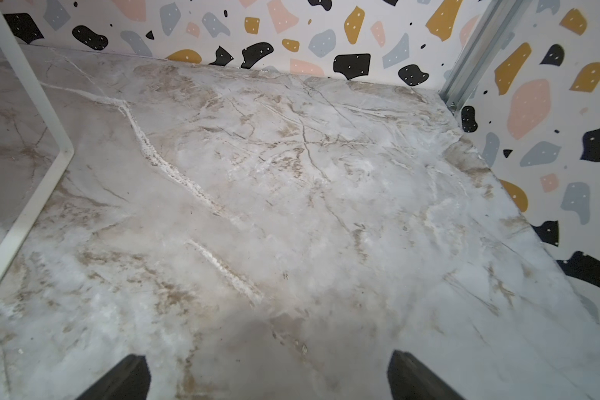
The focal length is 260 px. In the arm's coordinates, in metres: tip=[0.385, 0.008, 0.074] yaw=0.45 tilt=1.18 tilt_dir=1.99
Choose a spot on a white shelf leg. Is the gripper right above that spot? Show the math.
White shelf leg: at (26, 214)
Spot straight below the gripper: (262, 396)
Error right in the image ≈ -0.179 m
Error up in the image ≈ 0.102 m
Image right, in the arm's axes = (cos(yaw), sin(yaw)) = (cos(0.45), sin(0.45)) = (0.900, 0.435)
Image up, in the arm's axes = (-sin(yaw), cos(yaw)) = (-0.435, 0.900)
Move = error right × image right + error up × image up = -0.179 × (0.900, 0.435) + 0.102 × (-0.435, 0.900) = (-0.205, 0.014) m
New position = tip + move = (0.385, 0.008) + (-0.205, 0.014) = (0.180, 0.022) m
Distance to move = √((-0.205)² + 0.014²) = 0.205 m
Lined up (within 0.02 m)? 0.205 ≥ 0.02, so no
